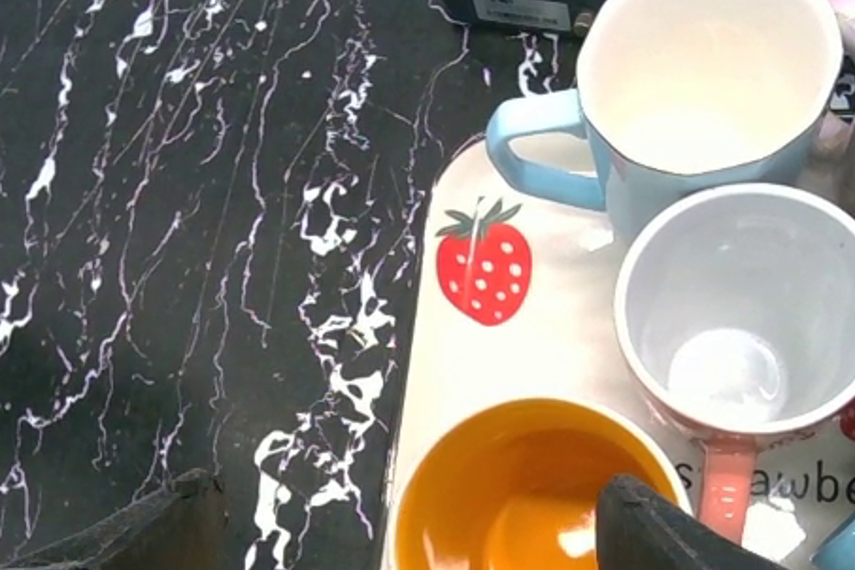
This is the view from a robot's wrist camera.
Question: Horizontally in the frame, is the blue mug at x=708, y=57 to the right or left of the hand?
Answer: Right

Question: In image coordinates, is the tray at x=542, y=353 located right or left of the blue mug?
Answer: Left

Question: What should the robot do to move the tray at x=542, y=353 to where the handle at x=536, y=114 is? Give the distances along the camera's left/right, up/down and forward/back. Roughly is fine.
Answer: 1 centimeter to the left, then 8 centimeters up, then 8 centimeters back

